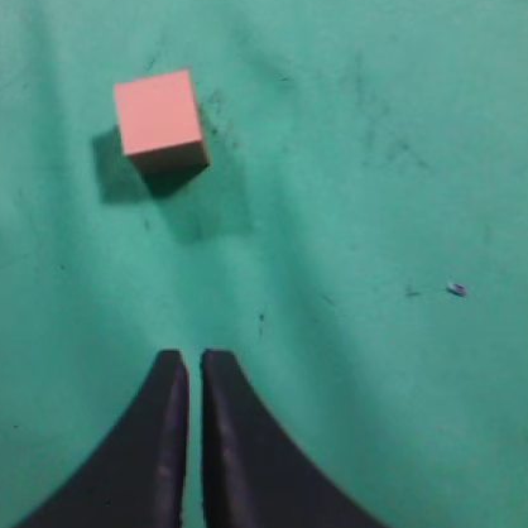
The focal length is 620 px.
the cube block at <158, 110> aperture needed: 3.1 cm
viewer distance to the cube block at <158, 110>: 24.3 cm
